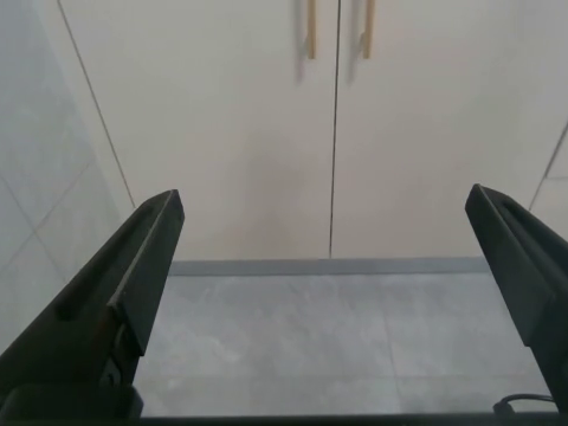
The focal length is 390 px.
Operator: Let me know the depth of the point at (191, 375). Answer in a sentence.
Robot: The camera sees the point at (191, 375) at a depth of 80.3 centimeters.
Operator: Along the viewing direction, how far away is the point at (78, 156)? Answer in a sentence.
Robot: As far as I can tell, the point at (78, 156) is 66.8 centimeters from the camera.
Operator: How much distance separates the camera from the point at (307, 288)? Answer in a sentence.
Robot: In camera coordinates, the point at (307, 288) has a depth of 95.7 centimeters.
Operator: What depth does the camera see the point at (272, 355) at? Answer in a sentence.
Robot: The distance between the lens and the point at (272, 355) is 82.6 centimeters.
Operator: i need the depth for the point at (117, 187)
Answer in a sentence.
Robot: Seen from the camera, the point at (117, 187) lies at a depth of 76.6 centimeters.
Operator: how far between the point at (73, 85) and the point at (512, 370)
Answer in a sentence.
Robot: The distance separating the point at (73, 85) and the point at (512, 370) is roughly 98.5 centimeters.
Operator: Find the distance between the point at (512, 370) and the camera. Answer in a sentence.
Robot: As far as I can tell, the point at (512, 370) is 76.0 centimeters from the camera.
Operator: Along the viewing direction, how far away is the point at (73, 85)? Answer in a sentence.
Robot: Along the camera's viewing axis, the point at (73, 85) is 64.1 centimeters out.
